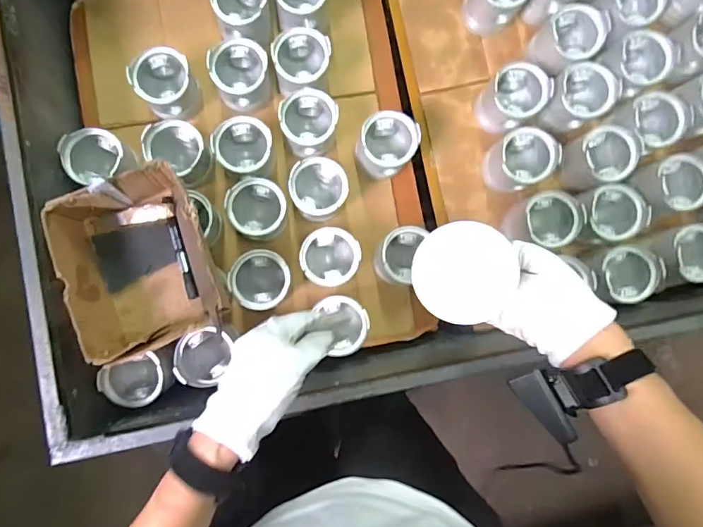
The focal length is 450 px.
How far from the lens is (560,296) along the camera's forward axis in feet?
1.322

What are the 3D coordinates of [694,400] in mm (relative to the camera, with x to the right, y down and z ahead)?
(984, 395, 1346)

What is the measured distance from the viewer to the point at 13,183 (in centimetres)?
53.6

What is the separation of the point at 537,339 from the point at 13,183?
0.621m

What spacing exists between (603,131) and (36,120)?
81.0cm

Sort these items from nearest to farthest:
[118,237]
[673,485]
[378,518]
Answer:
[673,485]
[378,518]
[118,237]

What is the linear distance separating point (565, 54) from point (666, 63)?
0.150m

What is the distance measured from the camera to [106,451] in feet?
1.728

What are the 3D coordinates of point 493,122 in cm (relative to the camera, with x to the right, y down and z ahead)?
(22.3, -22.3, 72.4)

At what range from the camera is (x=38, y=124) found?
59.6 centimetres

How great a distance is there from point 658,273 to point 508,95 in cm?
34.4

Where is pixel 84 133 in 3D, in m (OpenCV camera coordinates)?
(-0.385, -0.187, 0.630)

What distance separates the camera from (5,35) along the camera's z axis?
568 millimetres

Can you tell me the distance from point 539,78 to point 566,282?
0.406 meters

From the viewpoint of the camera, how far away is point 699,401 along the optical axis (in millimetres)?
1341

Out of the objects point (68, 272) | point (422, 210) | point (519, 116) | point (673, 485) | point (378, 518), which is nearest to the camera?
point (673, 485)

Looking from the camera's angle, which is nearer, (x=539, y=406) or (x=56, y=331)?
(x=539, y=406)

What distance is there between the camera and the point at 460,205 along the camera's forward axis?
29.50 inches

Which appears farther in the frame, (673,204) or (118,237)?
(673,204)

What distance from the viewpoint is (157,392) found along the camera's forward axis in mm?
616

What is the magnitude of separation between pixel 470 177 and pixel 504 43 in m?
0.227

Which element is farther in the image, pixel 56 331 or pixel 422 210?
pixel 422 210

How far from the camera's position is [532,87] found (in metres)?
0.706
